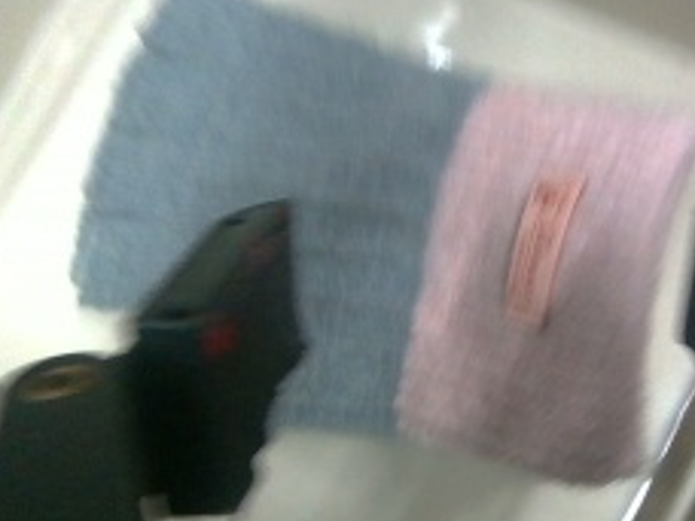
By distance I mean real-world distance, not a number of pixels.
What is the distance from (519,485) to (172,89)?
139 mm

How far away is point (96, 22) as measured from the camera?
21.7cm

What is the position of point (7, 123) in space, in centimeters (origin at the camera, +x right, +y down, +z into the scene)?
(-10.6, -4.4, 22.1)

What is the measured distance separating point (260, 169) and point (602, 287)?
96mm

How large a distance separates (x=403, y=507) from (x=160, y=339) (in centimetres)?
11.9

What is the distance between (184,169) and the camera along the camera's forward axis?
0.600 feet

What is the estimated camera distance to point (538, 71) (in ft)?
0.58

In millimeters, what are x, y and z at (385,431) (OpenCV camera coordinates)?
(10, 41, 162)

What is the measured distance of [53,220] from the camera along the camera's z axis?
0.21 meters

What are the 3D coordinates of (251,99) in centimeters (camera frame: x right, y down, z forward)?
(-2.5, -4.4, 18.1)

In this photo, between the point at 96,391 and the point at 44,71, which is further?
the point at 44,71

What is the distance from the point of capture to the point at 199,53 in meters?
0.18

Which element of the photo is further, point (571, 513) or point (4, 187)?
point (4, 187)

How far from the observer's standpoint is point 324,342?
0.17m

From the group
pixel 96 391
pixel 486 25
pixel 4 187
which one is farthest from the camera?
pixel 4 187

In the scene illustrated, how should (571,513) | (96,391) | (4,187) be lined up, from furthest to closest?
(4,187) > (571,513) > (96,391)

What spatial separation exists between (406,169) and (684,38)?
8.0 cm

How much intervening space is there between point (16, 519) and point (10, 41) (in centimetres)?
19.8

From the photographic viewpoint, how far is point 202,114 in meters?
0.18

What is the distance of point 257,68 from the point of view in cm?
18.2

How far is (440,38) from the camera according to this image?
18.5 cm

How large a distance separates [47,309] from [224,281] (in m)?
0.15

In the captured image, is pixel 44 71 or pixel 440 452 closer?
pixel 440 452
